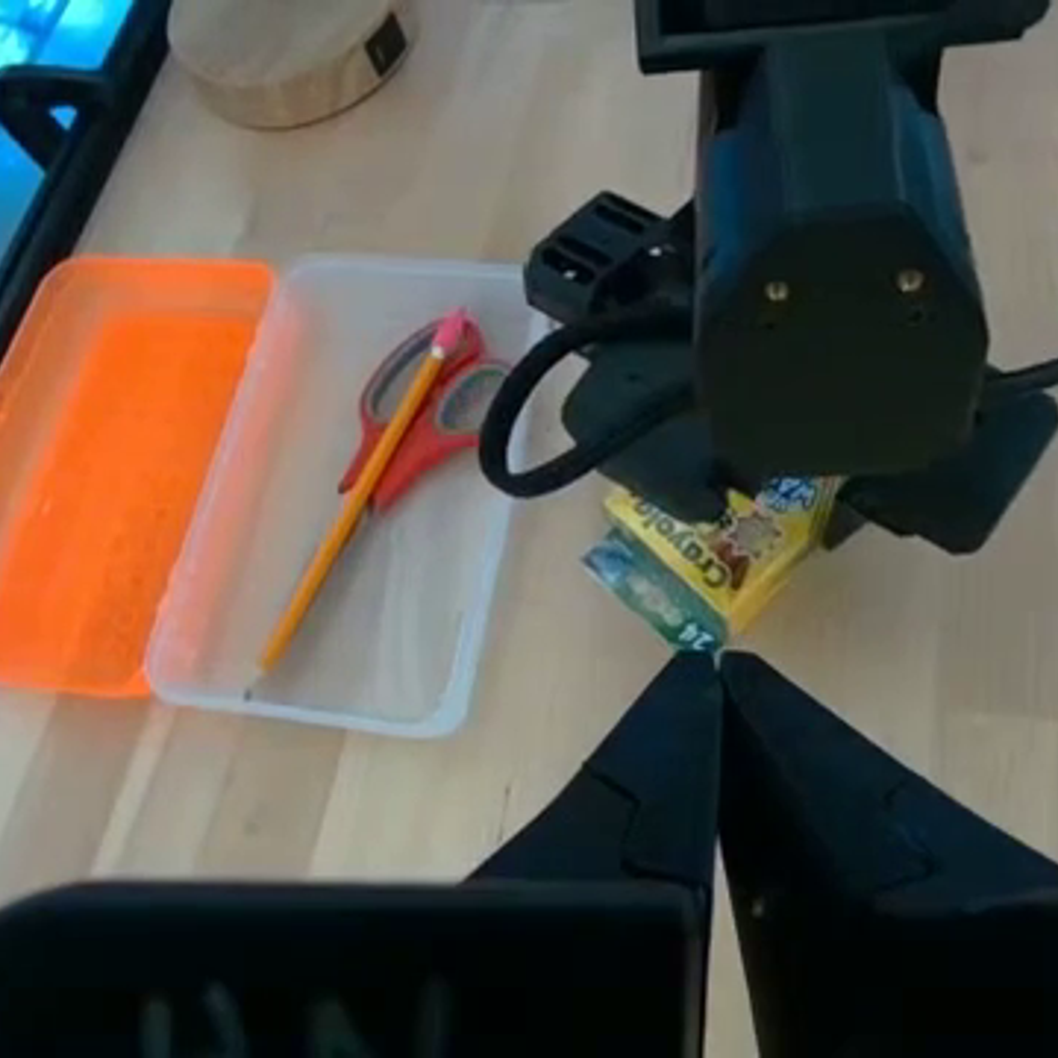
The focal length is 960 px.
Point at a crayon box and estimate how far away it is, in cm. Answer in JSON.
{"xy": [715, 559], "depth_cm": 36.6}
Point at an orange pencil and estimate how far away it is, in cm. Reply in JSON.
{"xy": [333, 542], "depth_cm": 41.5}
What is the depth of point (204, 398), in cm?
47.5
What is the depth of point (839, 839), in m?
0.07
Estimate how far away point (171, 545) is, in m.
0.44
